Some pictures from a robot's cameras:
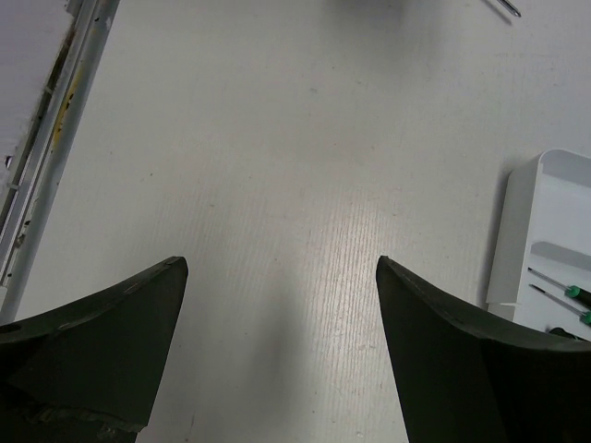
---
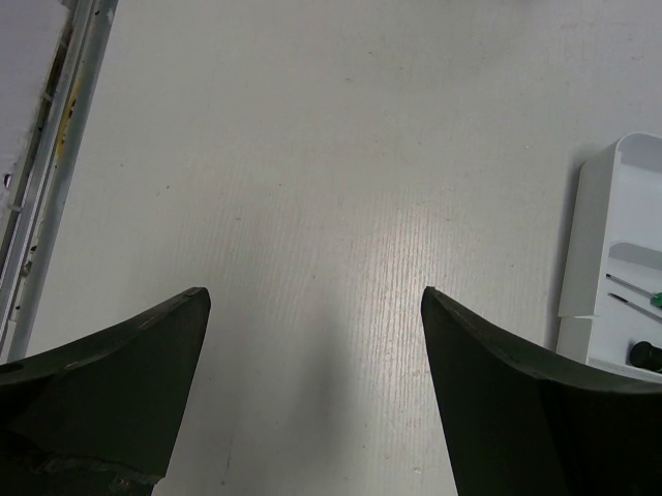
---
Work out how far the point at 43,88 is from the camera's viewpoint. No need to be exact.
13 inches.
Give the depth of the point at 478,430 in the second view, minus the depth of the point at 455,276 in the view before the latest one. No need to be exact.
-8 inches.
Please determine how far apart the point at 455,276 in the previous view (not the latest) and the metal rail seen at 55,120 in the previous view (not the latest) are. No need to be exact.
15 inches.
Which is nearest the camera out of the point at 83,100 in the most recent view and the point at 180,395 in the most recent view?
The point at 180,395 in the most recent view.
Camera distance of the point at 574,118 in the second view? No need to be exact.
13 inches.
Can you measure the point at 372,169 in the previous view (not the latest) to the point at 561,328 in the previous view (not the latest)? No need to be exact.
8 inches.
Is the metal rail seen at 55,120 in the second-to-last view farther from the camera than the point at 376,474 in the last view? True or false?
True.
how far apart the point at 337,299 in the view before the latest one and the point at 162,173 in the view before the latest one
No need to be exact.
7 inches.
